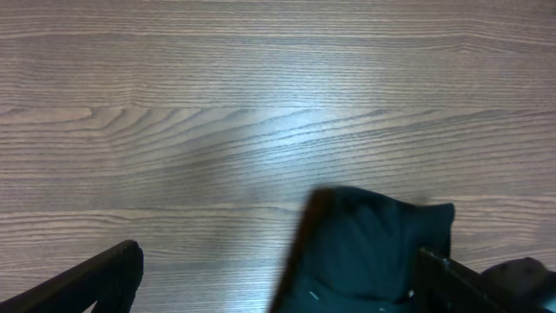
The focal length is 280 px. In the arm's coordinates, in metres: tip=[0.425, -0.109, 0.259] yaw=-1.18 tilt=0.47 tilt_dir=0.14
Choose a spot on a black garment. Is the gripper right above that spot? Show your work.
Black garment: pixel (369, 234)
Going straight down, the gripper lands at: (252, 183)
Gap right in the picture ≈ 0.147 m
Gap up in the picture ≈ -0.063 m
Picture right, in the arm's axes = (cos(yaw), sin(yaw)) = (cos(-1.18), sin(-1.18)) = (0.381, -0.925)
Picture up, in the arm's axes = (-sin(yaw), cos(yaw)) = (0.925, 0.381)
Move = gap right × picture right + gap up × picture up = 0.147 × (0.381, -0.925) + (-0.063) × (0.925, 0.381) = (-0.002, -0.160) m
New position = tip + move = (0.425, -0.109) + (-0.002, -0.160) = (0.423, -0.269) m
Distance to move = √((-0.002)² + (-0.160)²) = 0.160 m
Lined up (within 0.02 m)? 0.160 ≥ 0.02, so no
